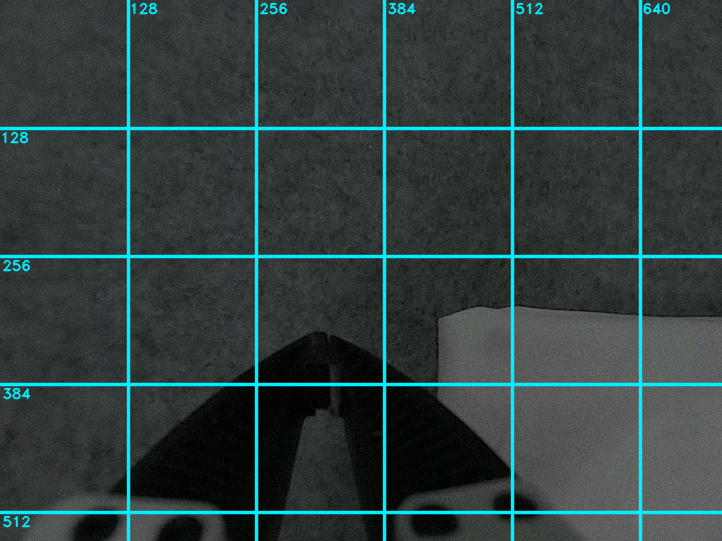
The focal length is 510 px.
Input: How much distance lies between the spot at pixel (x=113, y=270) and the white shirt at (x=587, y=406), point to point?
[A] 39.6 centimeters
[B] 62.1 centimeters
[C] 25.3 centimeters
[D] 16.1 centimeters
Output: D
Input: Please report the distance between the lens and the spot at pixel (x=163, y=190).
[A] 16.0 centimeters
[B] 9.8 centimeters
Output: A
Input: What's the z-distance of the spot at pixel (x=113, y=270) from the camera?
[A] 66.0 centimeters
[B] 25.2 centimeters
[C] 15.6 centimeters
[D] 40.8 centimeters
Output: C
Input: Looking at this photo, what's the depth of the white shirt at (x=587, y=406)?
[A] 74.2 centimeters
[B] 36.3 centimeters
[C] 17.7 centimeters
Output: C
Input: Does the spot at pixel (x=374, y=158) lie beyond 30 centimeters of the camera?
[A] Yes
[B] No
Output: B
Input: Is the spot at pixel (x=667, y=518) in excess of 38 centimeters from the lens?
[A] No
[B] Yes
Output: A
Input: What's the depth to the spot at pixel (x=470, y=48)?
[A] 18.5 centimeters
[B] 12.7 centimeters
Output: A
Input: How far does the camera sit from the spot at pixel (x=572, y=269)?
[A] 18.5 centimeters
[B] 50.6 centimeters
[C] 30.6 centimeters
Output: A
